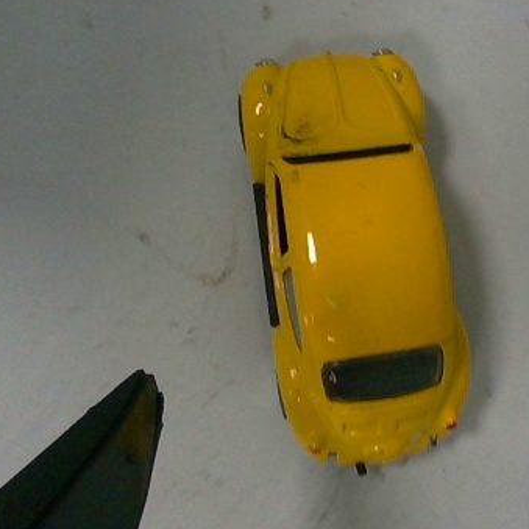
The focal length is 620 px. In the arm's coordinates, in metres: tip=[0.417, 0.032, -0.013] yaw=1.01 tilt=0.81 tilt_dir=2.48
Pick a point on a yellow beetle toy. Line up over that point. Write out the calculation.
Yellow beetle toy: pixel (353, 262)
Where the gripper would land: (355, 385)
Offset right in the image ~ -0.001 m
Offset up in the image ~ 0.024 m
Image right, in the arm's axes = (cos(yaw), sin(yaw)) = (cos(1.01), sin(1.01)) = (0.532, 0.847)
Image up, in the arm's axes = (-sin(yaw), cos(yaw)) = (-0.847, 0.532)
Move = offset right * image right + offset up * image up = -0.001 * (0.532, 0.847) + 0.024 * (-0.847, 0.532) = (-0.021, 0.012) m
New position = tip + move = (0.417, 0.032) + (-0.021, 0.012) = (0.396, 0.044) m
Length of the move = sqrt((-0.021)**2 + 0.012**2) = 0.024 m
Lined up before the move (within 0.02 m)? 0.024 >= 0.02, so no
